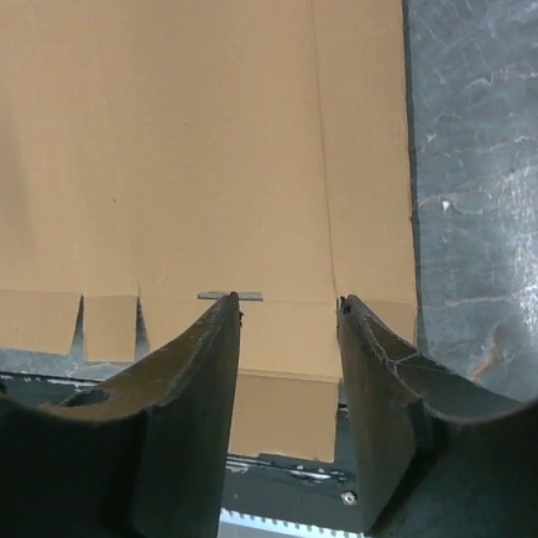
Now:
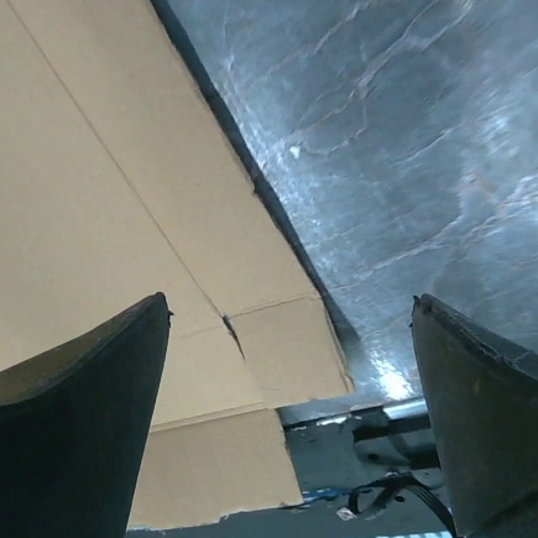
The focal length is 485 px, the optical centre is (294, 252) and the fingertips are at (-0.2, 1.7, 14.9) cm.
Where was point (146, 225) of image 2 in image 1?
[321, 214]
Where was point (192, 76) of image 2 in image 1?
[408, 135]
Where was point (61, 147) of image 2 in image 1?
[294, 144]
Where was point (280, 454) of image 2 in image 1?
[329, 420]
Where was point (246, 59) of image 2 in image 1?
[442, 140]
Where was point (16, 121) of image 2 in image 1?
[275, 117]
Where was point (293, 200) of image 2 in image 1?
[429, 235]
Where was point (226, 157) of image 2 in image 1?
[403, 190]
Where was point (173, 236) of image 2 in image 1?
[335, 229]
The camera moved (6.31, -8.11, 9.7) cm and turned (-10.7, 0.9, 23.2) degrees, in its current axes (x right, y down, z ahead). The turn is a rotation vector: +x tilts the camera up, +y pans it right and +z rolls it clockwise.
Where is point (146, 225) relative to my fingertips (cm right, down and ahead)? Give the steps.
Match in image 1: (321, 214)
Lens distortion: small
Corrected for the turn = (321, 214) rotated by (10.7, -0.9, -23.2) degrees = (278, 117)
Disparity in x = 278 − 146 = 132 px
Pixels from centre = 278 − 294 = -16 px
Depth = (focal length × move right − pixels from centre × move ahead) / disparity = (485 × 6.31 − (-16) × 9.7) / 132 = (3060.35 − (-155.2)) / 132 = 3215.55 / 132 = 24.4 cm
Right of the camera = (x − centre x) × depth / focal length = (146 − 294) × 24.4 / 485 = -7.4 cm
Down from the camera = (y − centre y) × depth / focal length = (225 − 252) × 24.4 / 485 = -1.4 cm
From the fingertips = (right, down, depth) − fingertips = (-7.4, -1.4, 24.4) − (-0.2, 1.7, 14.9) = (-7.2, -3.1, 9.5) cm
Between the fingers? no
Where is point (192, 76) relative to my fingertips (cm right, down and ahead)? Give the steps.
Match in image 1: (408, 135)
Lens distortion: small
Corrected for the turn = (408, 135) rotated by (10.7, -0.9, -23.2) degrees = (330, -1)
Disparity in x = 330 − 192 = 138 px
Pixels from centre = 330 − 294 = 36 px
Depth = (focal length × move right − pixels from centre × move ahead) / disparity = (485 × 6.31 − 36 × 9.7) / 138 = (3060.35 − 349.2) / 138 = 2711.15 / 138 = 19.6 cm
Right of the camera = (x − centre x) × depth / focal length = (192 − 294) × 19.6 / 485 = -4.1 cm
Down from the camera = (y − centre y) × depth / focal length = (76 − 252) × 19.6 / 485 = -7.1 cm
From the fingertips = (right, down, depth) − fingertips = (-4.1, -7.1, 19.6) − (-0.2, 1.7, 14.9) = (-3.9, -8.8, 4.7) cm
Between the fingers? no
